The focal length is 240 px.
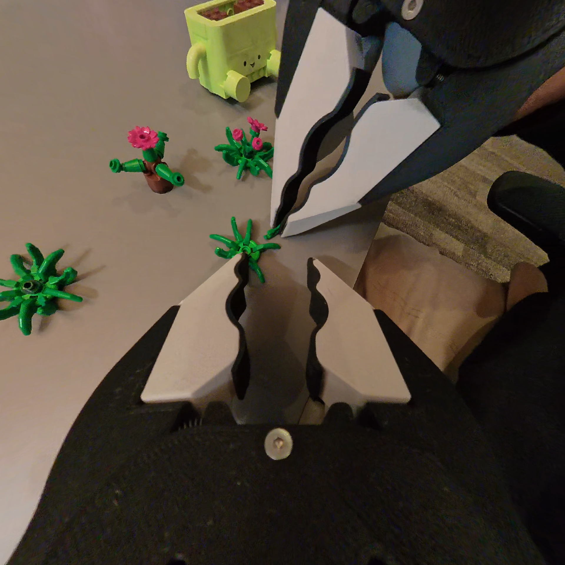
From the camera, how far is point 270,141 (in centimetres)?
19.3

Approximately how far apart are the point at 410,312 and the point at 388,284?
0.031m

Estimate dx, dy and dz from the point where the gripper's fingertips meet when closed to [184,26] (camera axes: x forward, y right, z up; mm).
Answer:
(60, -88, 215)

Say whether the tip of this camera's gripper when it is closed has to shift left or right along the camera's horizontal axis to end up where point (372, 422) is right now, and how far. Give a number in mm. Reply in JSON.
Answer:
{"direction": "right", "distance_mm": 24}

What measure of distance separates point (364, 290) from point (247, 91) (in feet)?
0.623

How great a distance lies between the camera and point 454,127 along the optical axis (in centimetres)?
8.2

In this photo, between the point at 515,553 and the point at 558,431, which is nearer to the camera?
the point at 515,553

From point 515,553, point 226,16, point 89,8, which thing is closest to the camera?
point 515,553

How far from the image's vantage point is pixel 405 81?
9.9 cm

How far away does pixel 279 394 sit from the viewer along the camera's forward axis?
5.38 inches

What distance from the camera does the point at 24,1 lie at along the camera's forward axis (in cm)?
18.5

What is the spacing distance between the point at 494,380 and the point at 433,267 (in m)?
0.123

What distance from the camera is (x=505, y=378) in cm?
15.1

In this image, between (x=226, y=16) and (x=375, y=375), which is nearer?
(x=375, y=375)

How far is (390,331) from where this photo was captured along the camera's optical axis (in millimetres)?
83

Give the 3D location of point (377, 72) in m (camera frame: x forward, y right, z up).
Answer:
(0.233, 0.093, 0.206)

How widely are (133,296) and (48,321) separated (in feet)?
0.135

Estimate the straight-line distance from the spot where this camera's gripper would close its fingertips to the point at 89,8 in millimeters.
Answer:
270

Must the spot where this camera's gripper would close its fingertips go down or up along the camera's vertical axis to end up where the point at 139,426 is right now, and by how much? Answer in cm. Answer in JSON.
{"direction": "down", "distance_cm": 4.9}

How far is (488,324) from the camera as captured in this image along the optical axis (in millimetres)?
229

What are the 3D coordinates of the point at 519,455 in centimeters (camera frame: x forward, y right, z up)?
(12.9, 12.9, -9.4)

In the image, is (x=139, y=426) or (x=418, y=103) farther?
(x=418, y=103)

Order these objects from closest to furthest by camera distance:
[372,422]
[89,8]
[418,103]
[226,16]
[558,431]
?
[372,422]
[418,103]
[558,431]
[226,16]
[89,8]

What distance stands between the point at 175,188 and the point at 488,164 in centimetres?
179.3

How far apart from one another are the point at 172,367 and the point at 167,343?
0.010m

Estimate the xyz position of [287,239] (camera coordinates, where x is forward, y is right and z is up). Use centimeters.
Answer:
(16.8, 0.3, 3.0)

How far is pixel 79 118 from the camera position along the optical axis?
0.540ft
